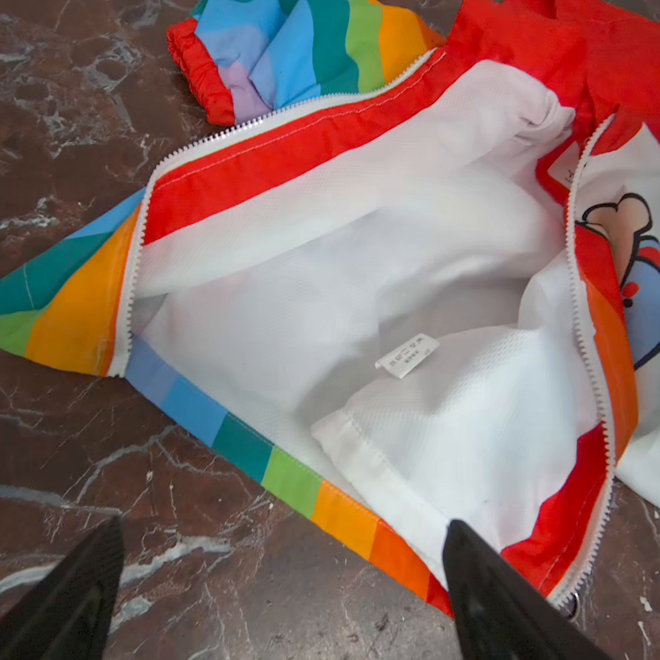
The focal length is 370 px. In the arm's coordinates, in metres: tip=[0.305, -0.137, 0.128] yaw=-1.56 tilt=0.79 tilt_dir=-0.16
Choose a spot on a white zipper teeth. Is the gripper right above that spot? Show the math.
White zipper teeth: pixel (575, 577)
Going straight down, the gripper lands at: (235, 501)
Error right in the image ≈ 0.183 m
Error up in the image ≈ -0.038 m
Image right, in the arm's axes = (cos(yaw), sin(yaw)) = (cos(-1.56), sin(-1.56)) = (0.011, -1.000)
Image up, in the arm's axes = (-sin(yaw), cos(yaw)) = (1.000, 0.011)
Move = error right × image right + error up × image up = 0.183 × (0.011, -1.000) + (-0.038) × (1.000, 0.011) = (-0.036, -0.183) m
Target = tip + move = (0.305, -0.137) + (-0.036, -0.183) = (0.269, -0.320) m
Length of the move = √((-0.036)² + (-0.183)²) = 0.187 m
Lined up (within 0.02 m)? 0.187 ≥ 0.02, so no
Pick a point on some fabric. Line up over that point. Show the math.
Fabric: pixel (494, 206)
Going straight down, the gripper lands at: (235, 501)
Error right in the image ≈ 0.174 m
Error up in the image ≈ 0.176 m
Image right, in the arm's axes = (cos(yaw), sin(yaw)) = (cos(-1.56), sin(-1.56)) = (0.011, -1.000)
Image up, in the arm's axes = (-sin(yaw), cos(yaw)) = (1.000, 0.011)
Move = error right × image right + error up × image up = 0.174 × (0.011, -1.000) + 0.176 × (1.000, 0.011) = (0.178, -0.172) m
Target = tip + move = (0.305, -0.137) + (0.178, -0.172) = (0.483, -0.309) m
Length of the move = √(0.178² + (-0.172)²) = 0.248 m
Lined up already (within 0.02 m)? 0.248 ≥ 0.02, so no
